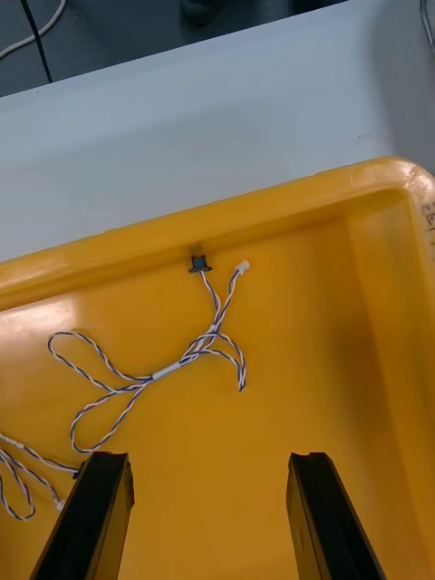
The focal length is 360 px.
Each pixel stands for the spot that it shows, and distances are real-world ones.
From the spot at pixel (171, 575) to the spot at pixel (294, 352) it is 7.0 inches.
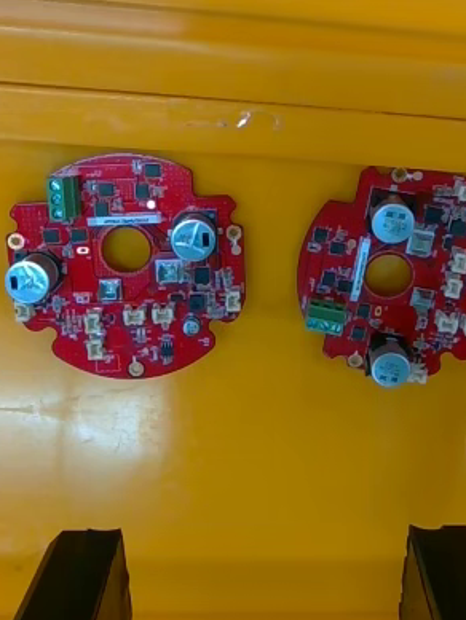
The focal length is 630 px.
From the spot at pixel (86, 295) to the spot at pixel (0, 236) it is 1.6 inches.
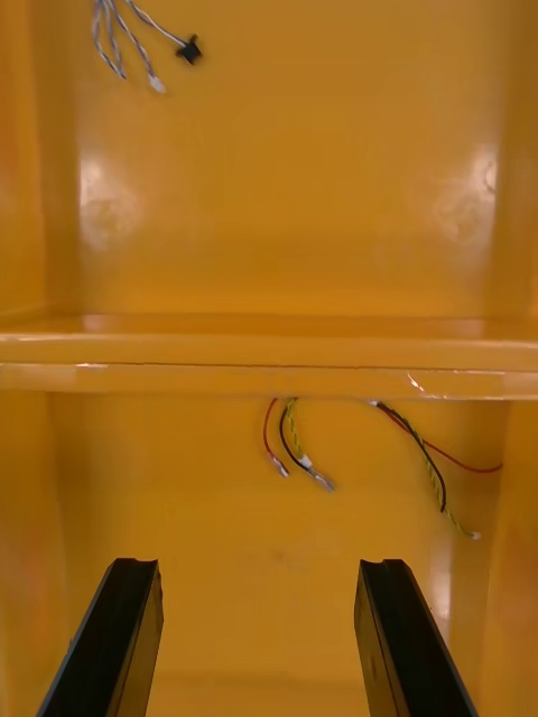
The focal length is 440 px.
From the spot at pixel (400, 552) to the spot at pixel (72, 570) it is 9.1 inches.
